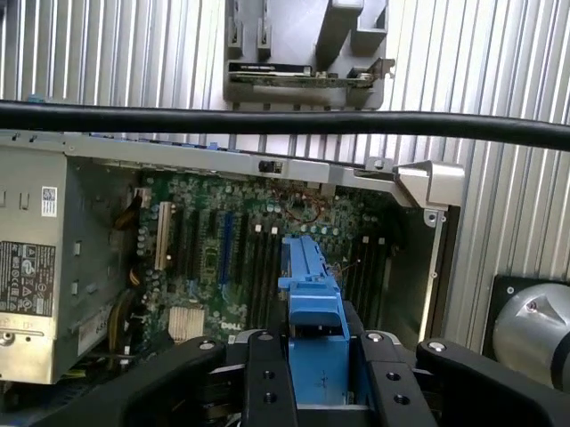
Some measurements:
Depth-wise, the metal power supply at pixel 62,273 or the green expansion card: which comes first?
the metal power supply
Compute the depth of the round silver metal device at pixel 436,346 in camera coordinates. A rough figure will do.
around 10 centimeters
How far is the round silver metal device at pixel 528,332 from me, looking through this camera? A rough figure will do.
around 45 centimeters
